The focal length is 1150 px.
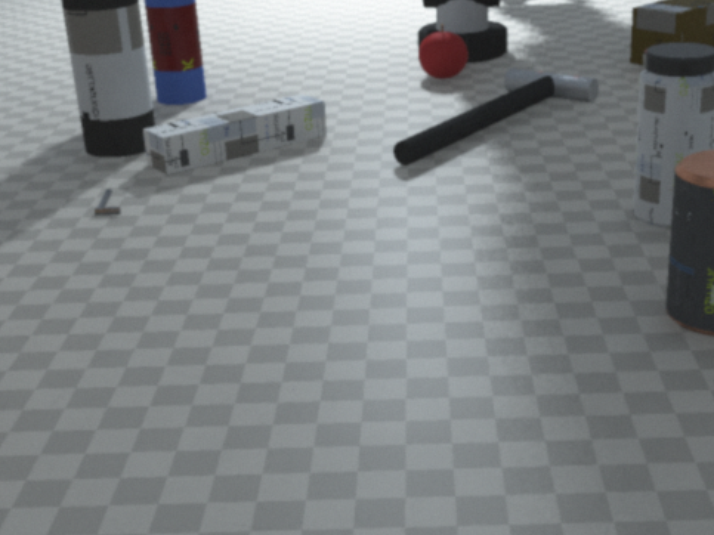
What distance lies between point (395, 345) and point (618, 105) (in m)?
0.63

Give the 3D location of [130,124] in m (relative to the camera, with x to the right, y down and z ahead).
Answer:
(-0.233, -0.147, 1.201)

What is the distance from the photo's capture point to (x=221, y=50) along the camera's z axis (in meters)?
1.66

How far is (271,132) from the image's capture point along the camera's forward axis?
1.20m

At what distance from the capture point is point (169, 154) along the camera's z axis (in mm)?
1139

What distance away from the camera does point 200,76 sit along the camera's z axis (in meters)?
1.40

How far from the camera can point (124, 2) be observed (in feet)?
3.81

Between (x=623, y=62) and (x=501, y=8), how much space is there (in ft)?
1.38

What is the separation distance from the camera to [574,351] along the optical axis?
0.75m

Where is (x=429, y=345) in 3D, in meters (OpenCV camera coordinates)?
(0.049, 0.052, 0.774)

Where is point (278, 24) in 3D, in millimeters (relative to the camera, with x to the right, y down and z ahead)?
(-122, -380, 1819)

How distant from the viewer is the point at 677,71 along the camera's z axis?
890 mm

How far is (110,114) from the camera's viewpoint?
1.19 metres

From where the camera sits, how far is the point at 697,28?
1432 mm
